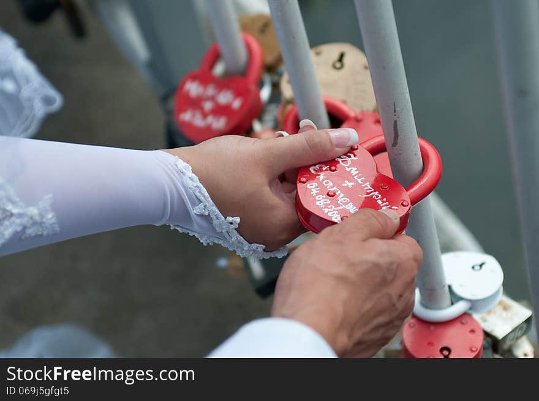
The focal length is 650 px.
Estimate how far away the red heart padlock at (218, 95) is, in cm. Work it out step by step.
Edges: (242, 32), (241, 134)
Real size ~ 12.7 cm
Apparent size = sqrt((242 - 241)**2 + (134 - 32)**2) = 102 px
Depth = focal length * real size / apparent size = 650 * 12.7 / 102 = 80.9 cm
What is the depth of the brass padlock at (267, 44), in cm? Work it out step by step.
Edges: (243, 14), (277, 69)
Real size ~ 8.7 cm
Apparent size = sqrt((277 - 243)**2 + (69 - 14)**2) = 65 px
Depth = focal length * real size / apparent size = 650 * 8.7 / 65 = 87.0 cm
